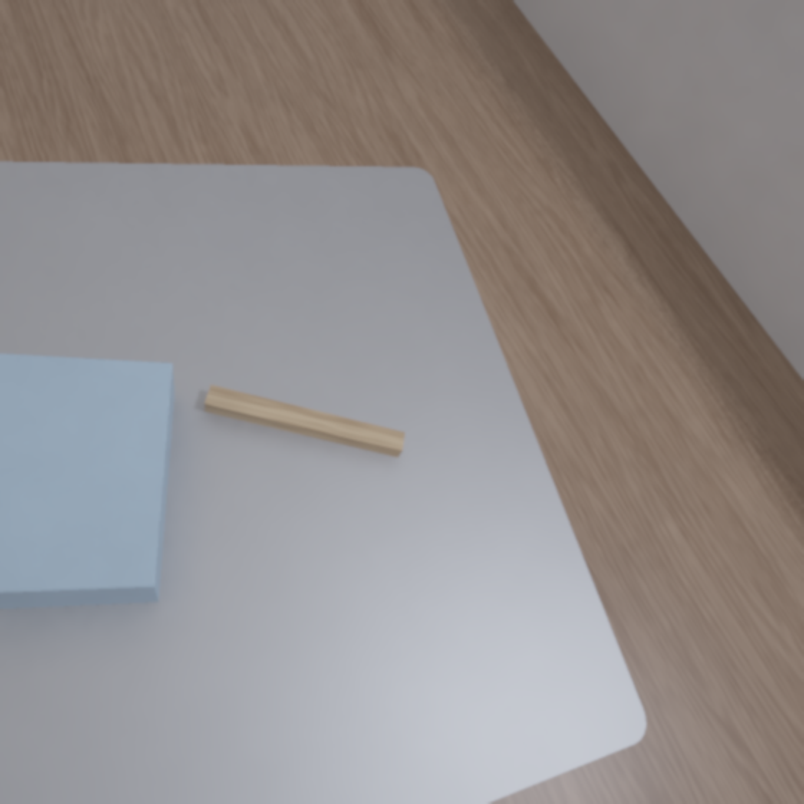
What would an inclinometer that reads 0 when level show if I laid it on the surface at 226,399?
about 1°
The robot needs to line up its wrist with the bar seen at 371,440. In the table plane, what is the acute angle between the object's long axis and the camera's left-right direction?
about 7°
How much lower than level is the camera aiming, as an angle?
about 57°
